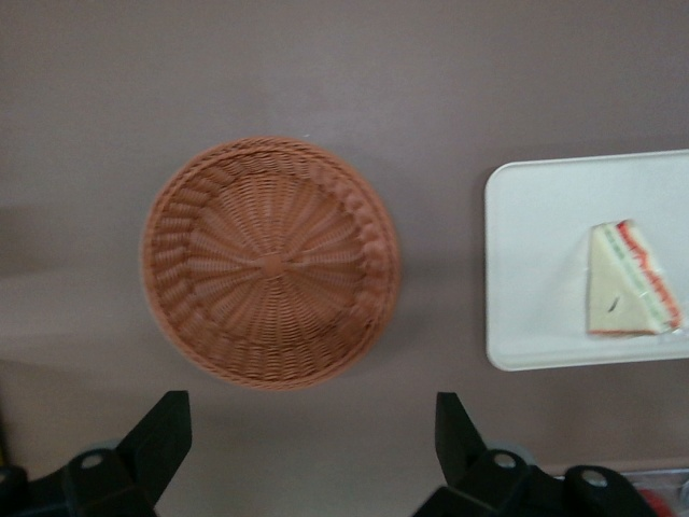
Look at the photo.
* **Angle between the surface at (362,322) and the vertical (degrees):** 36 degrees
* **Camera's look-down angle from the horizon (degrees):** 80 degrees
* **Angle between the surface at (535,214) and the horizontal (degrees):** 1 degree
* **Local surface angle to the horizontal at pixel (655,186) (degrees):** 0 degrees
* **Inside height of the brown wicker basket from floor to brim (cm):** 4 cm
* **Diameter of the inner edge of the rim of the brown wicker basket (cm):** 27 cm
